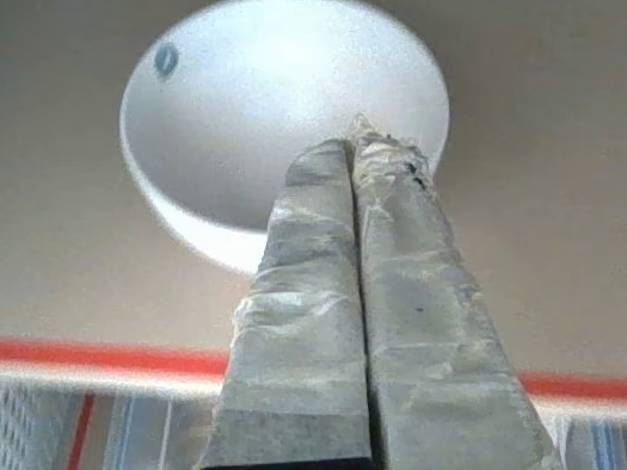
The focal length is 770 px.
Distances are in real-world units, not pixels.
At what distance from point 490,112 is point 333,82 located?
0.076 meters

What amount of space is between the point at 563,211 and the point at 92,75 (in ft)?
0.739

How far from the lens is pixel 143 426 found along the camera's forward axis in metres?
0.483

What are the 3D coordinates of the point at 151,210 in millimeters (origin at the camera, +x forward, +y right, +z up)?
(320, -68, 11)

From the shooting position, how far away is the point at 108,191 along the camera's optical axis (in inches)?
12.85

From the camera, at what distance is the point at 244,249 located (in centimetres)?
25.8

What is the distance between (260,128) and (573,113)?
13.9 centimetres

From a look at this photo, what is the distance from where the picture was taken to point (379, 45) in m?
0.298

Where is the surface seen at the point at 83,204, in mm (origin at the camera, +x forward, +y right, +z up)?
(323, -98, 13)

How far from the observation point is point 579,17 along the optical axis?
376 millimetres

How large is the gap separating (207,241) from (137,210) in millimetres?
74

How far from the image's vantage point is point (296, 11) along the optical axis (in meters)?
0.306

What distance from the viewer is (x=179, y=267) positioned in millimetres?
305

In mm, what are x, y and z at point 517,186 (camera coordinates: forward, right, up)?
(320, 84, 20)

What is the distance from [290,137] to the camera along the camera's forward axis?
33.1 centimetres

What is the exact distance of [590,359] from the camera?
27.9 centimetres

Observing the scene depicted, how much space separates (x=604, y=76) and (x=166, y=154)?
0.673 ft
